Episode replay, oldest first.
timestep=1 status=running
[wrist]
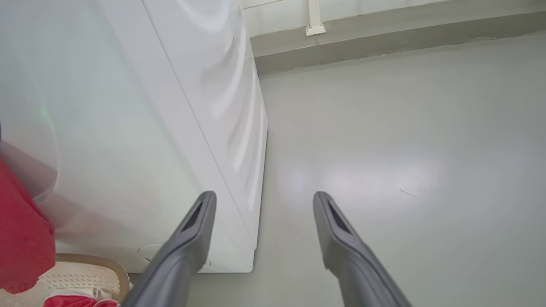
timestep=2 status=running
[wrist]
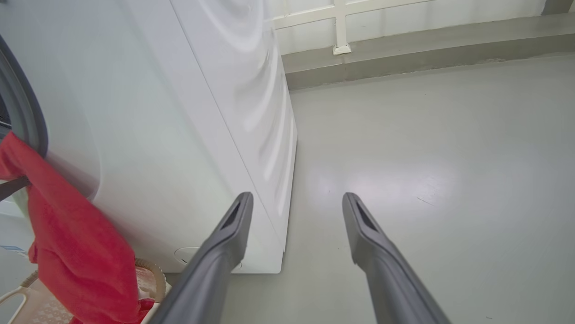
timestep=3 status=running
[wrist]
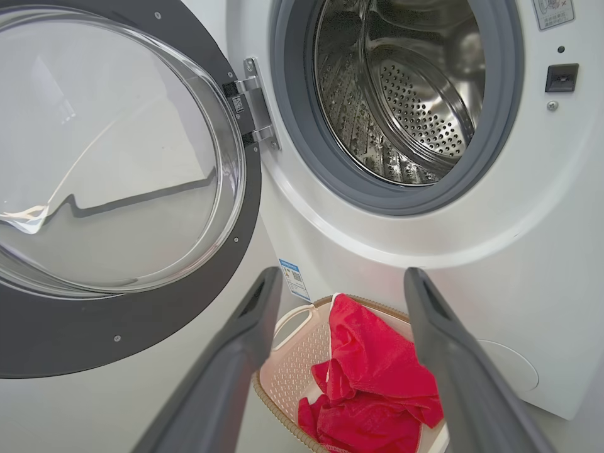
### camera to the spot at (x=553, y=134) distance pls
Around 26.1 cm.

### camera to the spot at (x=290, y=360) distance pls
It's roughly 52.7 cm from the lens.

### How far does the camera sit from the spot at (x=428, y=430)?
It's roughly 41.1 cm from the lens.

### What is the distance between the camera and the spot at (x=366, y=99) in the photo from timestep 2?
Depth: 85.3 cm.

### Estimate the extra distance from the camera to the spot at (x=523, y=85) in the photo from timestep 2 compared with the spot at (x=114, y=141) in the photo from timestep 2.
by 51.3 cm

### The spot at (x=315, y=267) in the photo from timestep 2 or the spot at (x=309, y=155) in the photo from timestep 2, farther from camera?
The spot at (x=309, y=155) in the photo from timestep 2 lies farther out.

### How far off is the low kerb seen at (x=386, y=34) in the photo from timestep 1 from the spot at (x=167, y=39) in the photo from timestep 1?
They're about 93.3 cm apart.

